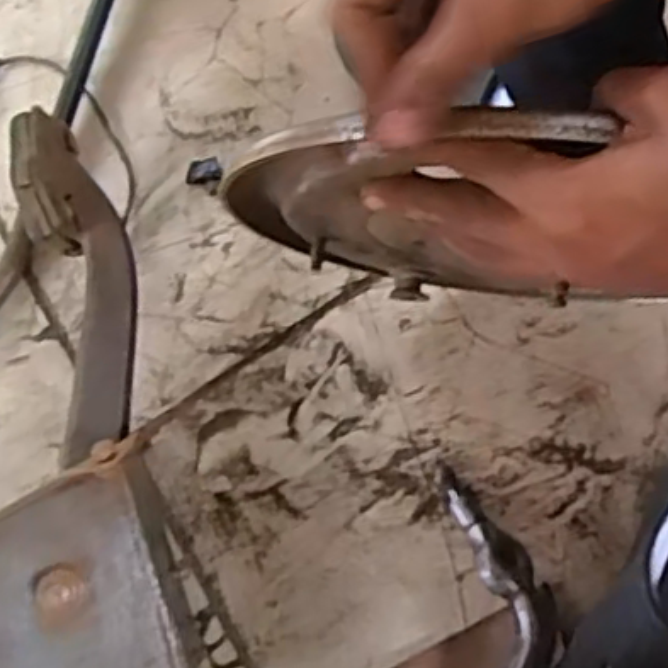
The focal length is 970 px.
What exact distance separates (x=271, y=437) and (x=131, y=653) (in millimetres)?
152

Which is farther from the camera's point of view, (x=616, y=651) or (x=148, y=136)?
(x=148, y=136)

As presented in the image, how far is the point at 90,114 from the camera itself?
27.06 inches

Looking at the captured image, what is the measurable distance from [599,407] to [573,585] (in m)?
0.109

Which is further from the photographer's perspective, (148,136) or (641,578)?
(148,136)

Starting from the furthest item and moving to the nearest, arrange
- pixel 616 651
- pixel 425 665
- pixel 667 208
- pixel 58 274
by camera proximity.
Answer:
pixel 58 274, pixel 425 665, pixel 616 651, pixel 667 208

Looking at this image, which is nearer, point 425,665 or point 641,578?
point 641,578

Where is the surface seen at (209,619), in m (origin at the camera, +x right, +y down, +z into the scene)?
(-0.076, 0.172, 0.618)

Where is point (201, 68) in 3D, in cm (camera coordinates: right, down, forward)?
(-9.7, -19.4, 69.0)

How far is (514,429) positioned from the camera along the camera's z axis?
627mm

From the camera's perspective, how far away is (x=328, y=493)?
0.628m

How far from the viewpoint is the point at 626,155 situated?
322 mm

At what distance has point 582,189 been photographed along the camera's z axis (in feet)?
1.074

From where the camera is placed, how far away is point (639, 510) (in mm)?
610

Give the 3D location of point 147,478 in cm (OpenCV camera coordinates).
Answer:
(-11.9, 9.0, 63.2)

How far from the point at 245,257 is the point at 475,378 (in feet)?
0.572

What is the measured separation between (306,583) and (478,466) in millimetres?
128

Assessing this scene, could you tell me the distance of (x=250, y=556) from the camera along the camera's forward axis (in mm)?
624

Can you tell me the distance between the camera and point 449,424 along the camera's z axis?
2.073ft

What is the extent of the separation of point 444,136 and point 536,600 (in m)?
0.326

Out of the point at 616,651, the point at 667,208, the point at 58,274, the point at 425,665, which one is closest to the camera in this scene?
the point at 667,208

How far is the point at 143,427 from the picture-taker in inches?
25.09

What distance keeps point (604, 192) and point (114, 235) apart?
357mm
